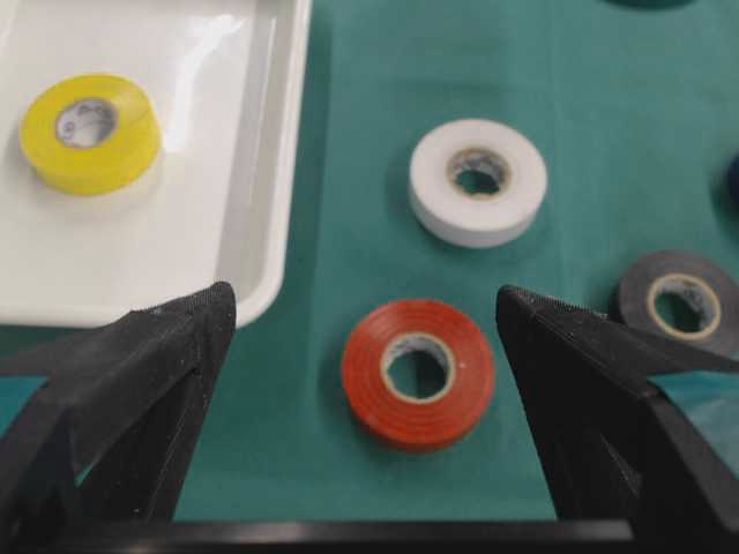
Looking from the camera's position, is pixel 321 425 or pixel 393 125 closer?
pixel 321 425

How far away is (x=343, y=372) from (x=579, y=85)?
0.250 metres

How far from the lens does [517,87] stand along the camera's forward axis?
0.465 meters

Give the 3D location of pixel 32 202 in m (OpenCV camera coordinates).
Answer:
(-0.184, -0.039, 0.415)

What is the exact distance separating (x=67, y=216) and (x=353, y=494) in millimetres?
221

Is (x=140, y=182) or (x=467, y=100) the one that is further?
(x=467, y=100)

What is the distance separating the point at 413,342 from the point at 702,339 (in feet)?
0.472

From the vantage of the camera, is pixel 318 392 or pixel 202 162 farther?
pixel 202 162

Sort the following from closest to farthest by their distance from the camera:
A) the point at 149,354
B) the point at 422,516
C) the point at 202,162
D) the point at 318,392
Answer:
the point at 149,354, the point at 422,516, the point at 318,392, the point at 202,162

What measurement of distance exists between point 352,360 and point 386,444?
44 millimetres

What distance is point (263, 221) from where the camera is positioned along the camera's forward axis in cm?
38.6

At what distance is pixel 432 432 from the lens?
0.339 m

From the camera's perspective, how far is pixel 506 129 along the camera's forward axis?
42.4cm

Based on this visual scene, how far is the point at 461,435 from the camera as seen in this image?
1.120ft

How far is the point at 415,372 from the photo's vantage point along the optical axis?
0.373m

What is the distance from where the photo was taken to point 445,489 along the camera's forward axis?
1.141 feet

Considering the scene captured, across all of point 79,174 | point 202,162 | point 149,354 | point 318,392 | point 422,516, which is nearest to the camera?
point 149,354

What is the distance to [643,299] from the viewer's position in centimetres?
37.5

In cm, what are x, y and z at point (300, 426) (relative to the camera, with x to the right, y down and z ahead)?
(-2.8, 7.6, 36.1)

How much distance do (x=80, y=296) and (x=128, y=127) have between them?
99 mm

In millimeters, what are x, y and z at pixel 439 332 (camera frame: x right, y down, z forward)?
(40, 30, 365)

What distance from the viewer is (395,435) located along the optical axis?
0.338 metres

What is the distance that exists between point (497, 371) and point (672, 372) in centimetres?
27.7
